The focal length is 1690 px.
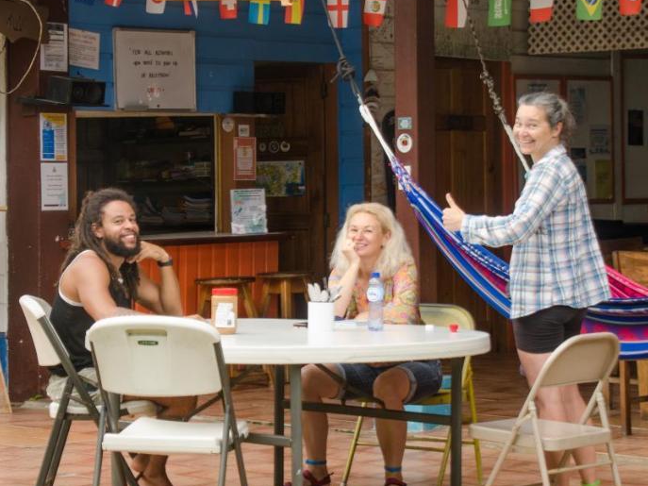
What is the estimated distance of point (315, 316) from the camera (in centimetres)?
588

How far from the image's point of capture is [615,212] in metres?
12.4

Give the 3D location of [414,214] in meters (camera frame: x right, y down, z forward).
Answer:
(0.43, -0.13, 8.02)

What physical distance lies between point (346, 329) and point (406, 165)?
7.51 ft

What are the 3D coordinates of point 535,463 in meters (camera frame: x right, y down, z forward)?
(0.89, 0.93, 7.17)

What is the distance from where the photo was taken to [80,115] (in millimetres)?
9402

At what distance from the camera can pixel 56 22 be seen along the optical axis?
30.0 ft

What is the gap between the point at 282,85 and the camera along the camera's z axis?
10884 mm

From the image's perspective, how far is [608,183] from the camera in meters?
12.3

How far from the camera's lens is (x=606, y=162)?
1226 cm

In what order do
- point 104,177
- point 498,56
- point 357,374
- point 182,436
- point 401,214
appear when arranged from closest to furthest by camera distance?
point 182,436, point 357,374, point 401,214, point 104,177, point 498,56

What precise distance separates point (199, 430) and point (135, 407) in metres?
0.53

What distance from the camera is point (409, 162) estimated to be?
8061 millimetres

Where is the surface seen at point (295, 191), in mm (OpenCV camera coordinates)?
(-181, -332, 10797)

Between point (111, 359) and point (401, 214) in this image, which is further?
point (401, 214)

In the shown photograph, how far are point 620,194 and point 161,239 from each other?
4.16m

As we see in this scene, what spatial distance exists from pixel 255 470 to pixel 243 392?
2.83 meters

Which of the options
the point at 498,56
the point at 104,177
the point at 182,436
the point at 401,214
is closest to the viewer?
the point at 182,436

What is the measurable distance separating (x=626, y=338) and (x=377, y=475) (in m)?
1.18

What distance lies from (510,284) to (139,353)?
1.41m

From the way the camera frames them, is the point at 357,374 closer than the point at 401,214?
Yes

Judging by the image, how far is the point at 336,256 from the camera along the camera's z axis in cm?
638

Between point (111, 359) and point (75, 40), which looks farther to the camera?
point (75, 40)
